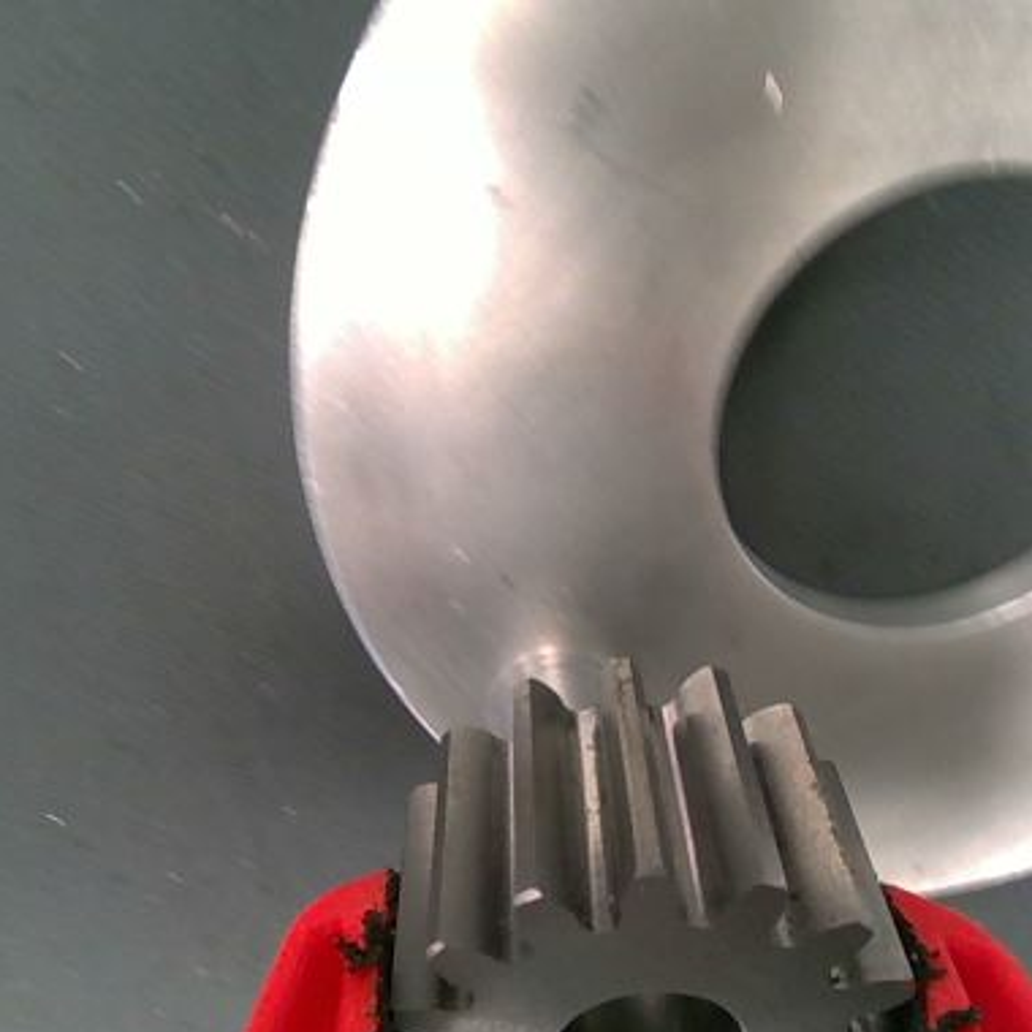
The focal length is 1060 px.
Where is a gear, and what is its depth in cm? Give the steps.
Pixel: (650, 962)
Opposite edges: (394, 981), (867, 866)
Size in the image = sqrt((867 - 394)^2 + (981 - 866)^2) = 487 px
Physical size ≈ 3.7 cm
Distance = focal length * physical size / size in the image = 1060 * 3.7 / 487 = 8.1 cm
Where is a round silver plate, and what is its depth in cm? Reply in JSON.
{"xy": [563, 202], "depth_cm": 10.2}
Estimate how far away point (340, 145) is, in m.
0.099
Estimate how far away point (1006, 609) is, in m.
0.129
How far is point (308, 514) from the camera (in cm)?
12.0
